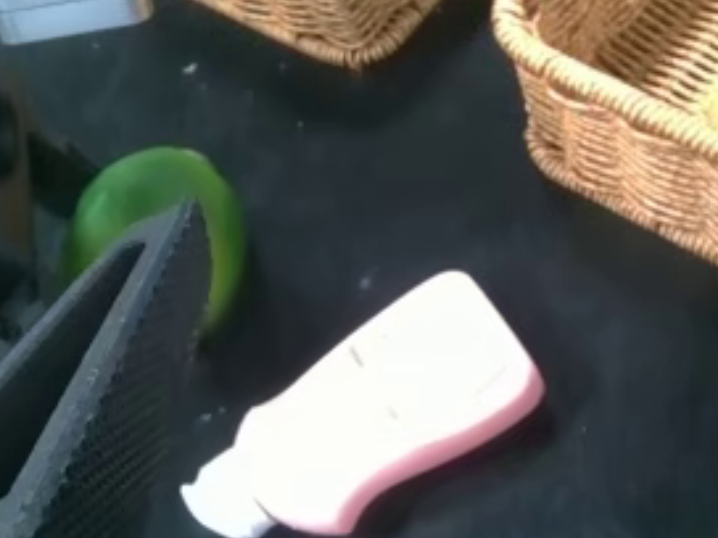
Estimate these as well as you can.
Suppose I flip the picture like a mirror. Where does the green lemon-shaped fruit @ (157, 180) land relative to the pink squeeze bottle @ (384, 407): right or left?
right
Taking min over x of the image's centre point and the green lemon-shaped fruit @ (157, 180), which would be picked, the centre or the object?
the object
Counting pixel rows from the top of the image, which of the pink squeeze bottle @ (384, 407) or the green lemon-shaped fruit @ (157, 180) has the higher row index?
the pink squeeze bottle
